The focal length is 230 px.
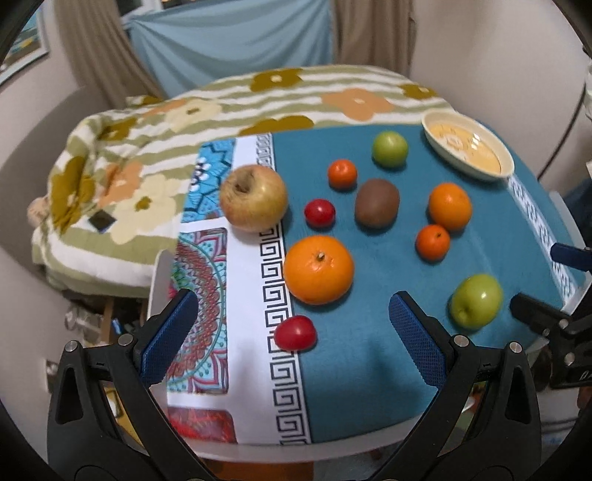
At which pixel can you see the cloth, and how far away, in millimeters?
(370, 370), 159 millimeters

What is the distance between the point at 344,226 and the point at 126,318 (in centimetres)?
89.0

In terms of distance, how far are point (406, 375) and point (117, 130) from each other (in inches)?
52.61

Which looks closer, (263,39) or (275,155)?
(275,155)

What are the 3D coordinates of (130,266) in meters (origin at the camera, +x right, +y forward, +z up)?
(-0.415, 0.461, -0.100)

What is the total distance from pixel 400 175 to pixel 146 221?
594 millimetres

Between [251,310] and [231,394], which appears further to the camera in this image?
[251,310]

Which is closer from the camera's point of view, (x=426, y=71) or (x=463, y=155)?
(x=463, y=155)

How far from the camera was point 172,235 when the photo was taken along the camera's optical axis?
0.489 metres

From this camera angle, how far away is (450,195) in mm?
207

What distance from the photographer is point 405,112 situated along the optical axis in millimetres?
746

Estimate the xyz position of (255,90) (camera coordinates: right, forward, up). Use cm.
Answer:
(-18.6, 94.2, 65.5)

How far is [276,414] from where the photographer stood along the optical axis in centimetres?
14.0

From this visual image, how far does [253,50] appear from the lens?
3.749 feet

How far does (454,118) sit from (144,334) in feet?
1.805

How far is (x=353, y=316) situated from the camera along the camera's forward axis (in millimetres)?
191

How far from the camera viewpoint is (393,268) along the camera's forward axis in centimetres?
21.4

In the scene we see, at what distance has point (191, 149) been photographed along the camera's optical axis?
712mm
